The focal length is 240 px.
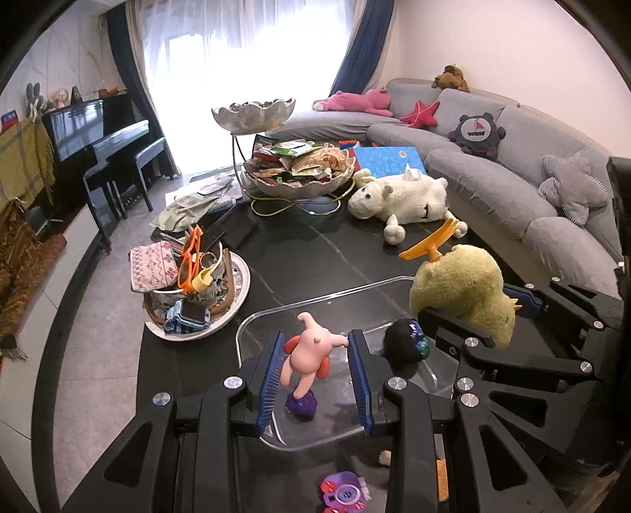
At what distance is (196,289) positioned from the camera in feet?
0.952

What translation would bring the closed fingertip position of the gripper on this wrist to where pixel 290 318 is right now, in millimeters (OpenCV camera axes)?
(-39, 32, 236)

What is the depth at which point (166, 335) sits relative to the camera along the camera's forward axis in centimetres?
31.6

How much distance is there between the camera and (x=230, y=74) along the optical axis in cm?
168.3

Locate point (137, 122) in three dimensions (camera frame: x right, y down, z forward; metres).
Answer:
(-1.842, -1.565, 1.626)

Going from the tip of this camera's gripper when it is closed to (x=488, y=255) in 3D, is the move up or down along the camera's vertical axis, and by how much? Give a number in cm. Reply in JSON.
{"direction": "up", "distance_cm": 4.6}

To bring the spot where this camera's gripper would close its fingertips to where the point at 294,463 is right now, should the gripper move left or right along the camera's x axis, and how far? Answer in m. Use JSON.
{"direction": "left", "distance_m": 0.024}

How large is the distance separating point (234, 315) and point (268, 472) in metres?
0.244

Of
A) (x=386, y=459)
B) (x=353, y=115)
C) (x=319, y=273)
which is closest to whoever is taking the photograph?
(x=386, y=459)

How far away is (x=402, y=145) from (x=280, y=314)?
1.386 meters

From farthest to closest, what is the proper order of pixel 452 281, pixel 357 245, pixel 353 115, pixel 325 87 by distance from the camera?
pixel 325 87 → pixel 353 115 → pixel 357 245 → pixel 452 281

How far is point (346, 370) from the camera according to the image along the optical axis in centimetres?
30.4

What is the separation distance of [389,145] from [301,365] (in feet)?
5.355

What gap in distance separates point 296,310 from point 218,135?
2457mm

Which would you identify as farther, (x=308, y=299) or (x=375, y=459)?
(x=308, y=299)

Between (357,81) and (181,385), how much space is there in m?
2.911

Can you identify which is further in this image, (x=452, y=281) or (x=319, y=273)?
(x=319, y=273)

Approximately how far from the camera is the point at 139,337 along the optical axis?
780mm

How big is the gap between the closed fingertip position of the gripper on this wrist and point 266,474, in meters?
0.215

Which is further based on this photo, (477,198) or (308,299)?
(477,198)

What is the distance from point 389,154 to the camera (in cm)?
64.1

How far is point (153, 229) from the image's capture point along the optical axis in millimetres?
1363

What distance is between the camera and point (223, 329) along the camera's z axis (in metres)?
0.354

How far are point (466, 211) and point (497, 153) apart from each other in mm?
623

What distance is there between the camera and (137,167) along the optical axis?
131.0 centimetres

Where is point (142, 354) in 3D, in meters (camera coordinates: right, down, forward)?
(-0.286, 0.132, 0.311)

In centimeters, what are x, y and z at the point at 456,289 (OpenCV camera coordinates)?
(7.7, 0.8, 11.8)
